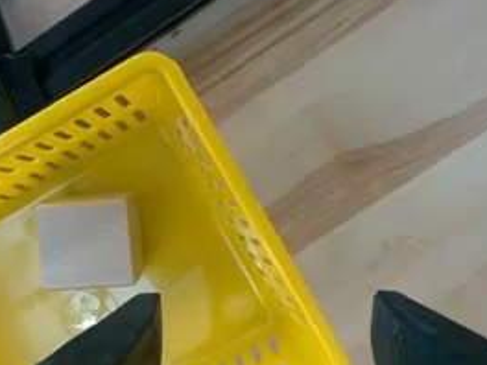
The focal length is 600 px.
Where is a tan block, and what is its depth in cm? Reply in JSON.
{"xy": [83, 242], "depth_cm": 19.4}
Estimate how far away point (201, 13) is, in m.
0.214
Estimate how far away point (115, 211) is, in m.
0.193
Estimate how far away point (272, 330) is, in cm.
21.8
